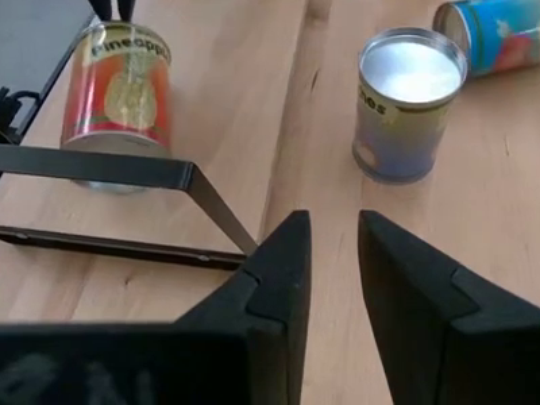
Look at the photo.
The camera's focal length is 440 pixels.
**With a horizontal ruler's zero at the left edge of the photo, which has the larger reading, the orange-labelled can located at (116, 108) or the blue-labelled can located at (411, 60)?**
the blue-labelled can

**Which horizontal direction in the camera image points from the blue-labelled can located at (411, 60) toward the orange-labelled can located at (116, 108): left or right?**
left

